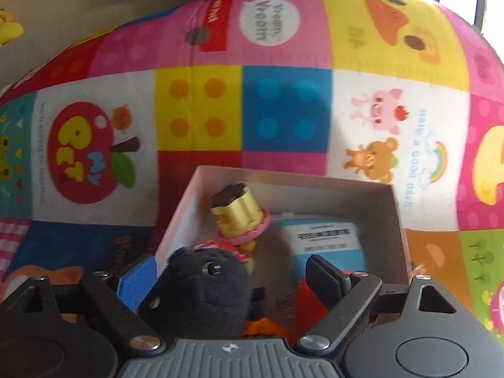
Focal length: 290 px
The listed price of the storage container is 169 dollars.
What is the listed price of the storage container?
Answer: The listed price of the storage container is 169 dollars.
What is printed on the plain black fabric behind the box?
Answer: The fabric behind the box is not plain black but multicoloured, with patches showing cartoon animals, dots and lettering.
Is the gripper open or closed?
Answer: The gripper is open.
What's the gold toy at (237, 212)'s width? Roughly is fine.
Answer: 2 inches
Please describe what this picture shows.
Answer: A black gripper is positioned over an open, light-coloured box holding a dark plush item, a gold-coloured toy and a blue and white package, with colourful cartoon-patterned fabric behind it.
